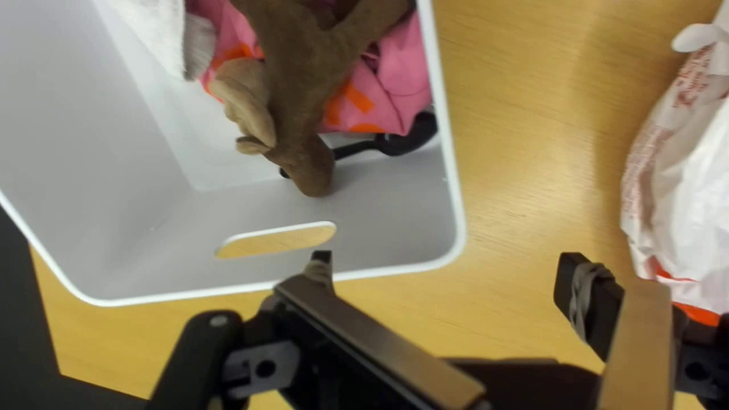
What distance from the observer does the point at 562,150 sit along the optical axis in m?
0.366

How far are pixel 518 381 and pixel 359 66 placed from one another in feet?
0.855

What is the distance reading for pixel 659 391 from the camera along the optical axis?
0.076m

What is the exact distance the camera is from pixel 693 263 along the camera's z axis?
0.316 m

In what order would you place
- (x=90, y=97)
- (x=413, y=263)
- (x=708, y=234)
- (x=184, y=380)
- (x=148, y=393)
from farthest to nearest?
1. (x=148, y=393)
2. (x=90, y=97)
3. (x=708, y=234)
4. (x=413, y=263)
5. (x=184, y=380)

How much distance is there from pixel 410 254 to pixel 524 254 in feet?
0.725

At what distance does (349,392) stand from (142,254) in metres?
0.303

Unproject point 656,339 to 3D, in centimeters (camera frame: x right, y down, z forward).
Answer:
(6.5, 3.0, 9.4)

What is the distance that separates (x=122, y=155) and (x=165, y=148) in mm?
51

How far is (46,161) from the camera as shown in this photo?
0.969ft

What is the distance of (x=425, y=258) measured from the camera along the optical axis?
0.248 m

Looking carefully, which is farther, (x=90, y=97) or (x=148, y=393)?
(x=148, y=393)

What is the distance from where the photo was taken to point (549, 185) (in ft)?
1.264

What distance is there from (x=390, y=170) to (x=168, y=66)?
0.609 feet

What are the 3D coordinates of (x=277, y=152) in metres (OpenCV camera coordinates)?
(-0.069, -0.042, 0.320)

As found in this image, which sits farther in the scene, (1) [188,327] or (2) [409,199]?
(2) [409,199]

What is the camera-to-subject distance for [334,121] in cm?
34.2

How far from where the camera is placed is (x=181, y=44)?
0.917 feet

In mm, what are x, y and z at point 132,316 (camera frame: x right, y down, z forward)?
(-325, 152, 580)

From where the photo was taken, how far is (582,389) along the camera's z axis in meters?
0.087

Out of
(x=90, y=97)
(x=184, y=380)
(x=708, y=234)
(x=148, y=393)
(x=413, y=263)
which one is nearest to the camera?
(x=184, y=380)

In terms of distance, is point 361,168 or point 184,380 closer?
point 184,380

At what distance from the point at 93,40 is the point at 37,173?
0.421 feet
